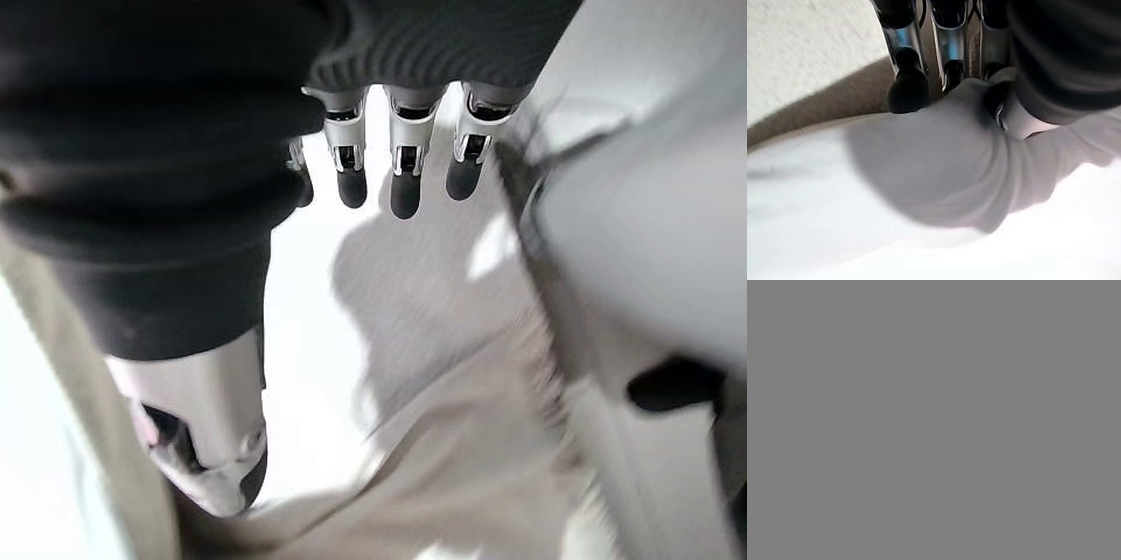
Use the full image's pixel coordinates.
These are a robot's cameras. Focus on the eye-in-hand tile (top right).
1. Depth reading at the surface at (x=1104, y=46)? Report lengths in meters. Digits only.
0.066
2. i need the depth for the surface at (x=1090, y=25)
Report lengths in meters. Digits only.
0.062
3. is the camera less than 0.04 m away from the surface at (x=1102, y=96)
Nope
